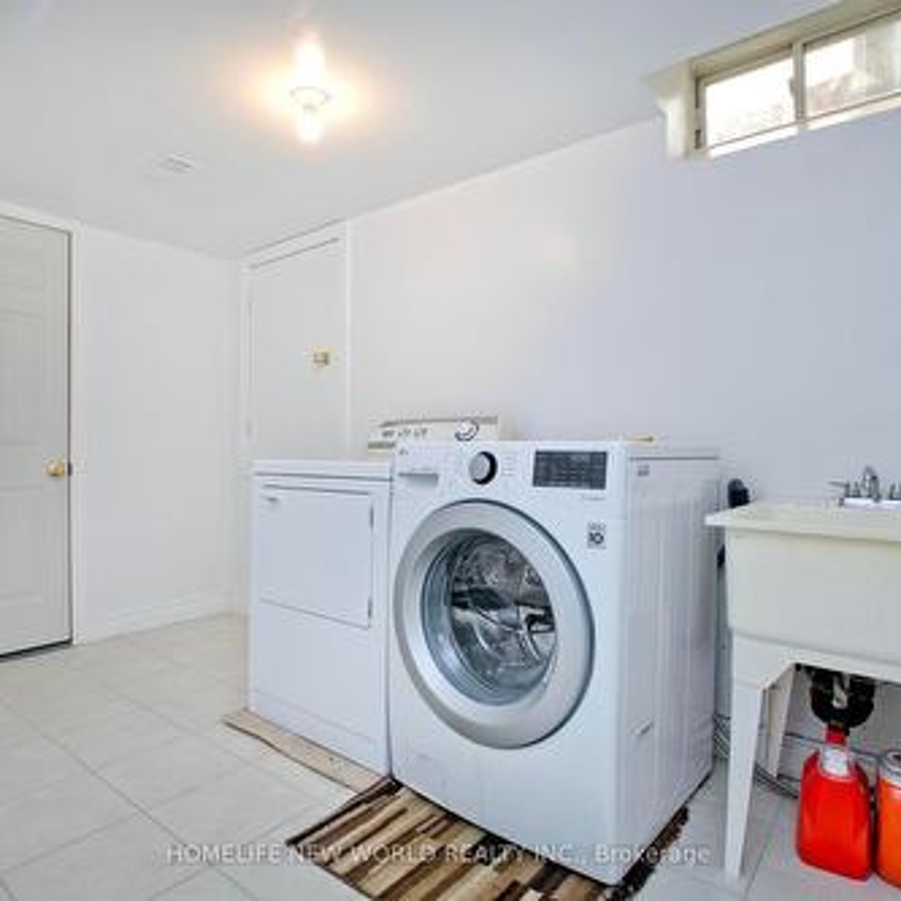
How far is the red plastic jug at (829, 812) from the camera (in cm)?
143.8
